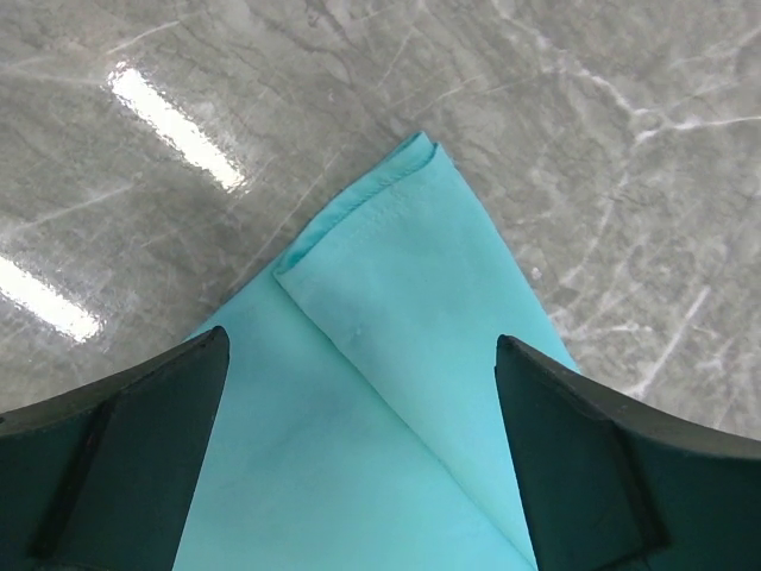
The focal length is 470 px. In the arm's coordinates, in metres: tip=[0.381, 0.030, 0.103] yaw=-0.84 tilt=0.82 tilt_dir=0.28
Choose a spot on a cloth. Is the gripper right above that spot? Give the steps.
Cloth: pixel (358, 455)
Going straight down, the gripper lands at: (293, 298)
Error right in the picture ≈ 0.038 m
Error up in the picture ≈ -0.093 m
Picture right, in the arm's axes = (cos(yaw), sin(yaw)) = (cos(-0.84), sin(-0.84)) = (0.667, -0.745)
Picture up, in the arm's axes = (-sin(yaw), cos(yaw)) = (0.745, 0.667)
Move = error right · picture right + error up · picture up = 0.038 · (0.667, -0.745) + (-0.093) · (0.745, 0.667) = (-0.044, -0.090) m
Target = tip + move = (0.381, 0.030) + (-0.044, -0.090) = (0.337, -0.060) m
Length of the move = √((-0.044)² + (-0.090)²) = 0.100 m
Lined up (within 0.02 m)? 0.100 ≥ 0.02, so no
